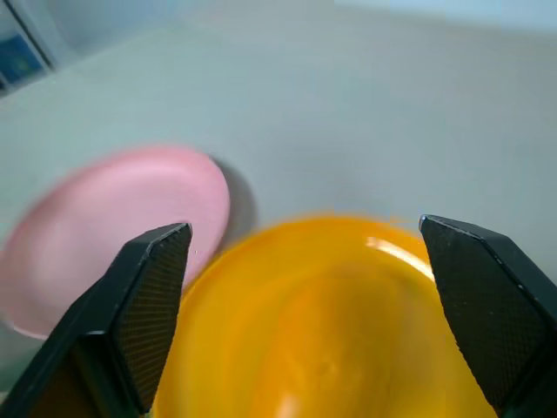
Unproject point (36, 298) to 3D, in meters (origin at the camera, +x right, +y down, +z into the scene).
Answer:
(-0.183, 0.069, 0.262)

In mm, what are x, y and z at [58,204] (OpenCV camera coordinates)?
(-201, -4, 319)

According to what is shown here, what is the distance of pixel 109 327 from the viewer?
0.186ft

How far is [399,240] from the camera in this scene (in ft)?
0.72

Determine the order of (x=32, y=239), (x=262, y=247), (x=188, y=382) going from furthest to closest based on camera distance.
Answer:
1. (x=32, y=239)
2. (x=262, y=247)
3. (x=188, y=382)

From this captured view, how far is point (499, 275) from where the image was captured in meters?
0.07

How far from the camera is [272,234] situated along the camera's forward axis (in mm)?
243

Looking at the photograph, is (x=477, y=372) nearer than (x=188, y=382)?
Yes

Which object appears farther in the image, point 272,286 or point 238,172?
point 238,172

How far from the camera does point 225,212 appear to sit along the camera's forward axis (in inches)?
10.70

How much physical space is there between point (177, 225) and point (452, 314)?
0.244 feet

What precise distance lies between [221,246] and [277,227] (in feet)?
0.14

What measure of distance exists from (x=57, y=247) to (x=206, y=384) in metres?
0.19

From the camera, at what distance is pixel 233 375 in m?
0.19

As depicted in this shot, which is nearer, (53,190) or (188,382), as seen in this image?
(188,382)

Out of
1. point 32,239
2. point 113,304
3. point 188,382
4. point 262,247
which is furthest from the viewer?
point 32,239

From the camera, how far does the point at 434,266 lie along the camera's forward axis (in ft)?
0.31

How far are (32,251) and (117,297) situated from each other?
0.28 m

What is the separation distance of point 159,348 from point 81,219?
28.0 cm

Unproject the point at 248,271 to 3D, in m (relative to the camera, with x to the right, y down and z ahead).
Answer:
(-0.017, 0.042, 0.232)

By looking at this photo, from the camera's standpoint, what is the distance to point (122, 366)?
6.1 cm

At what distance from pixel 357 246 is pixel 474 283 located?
0.523ft

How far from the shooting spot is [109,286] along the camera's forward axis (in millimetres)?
64
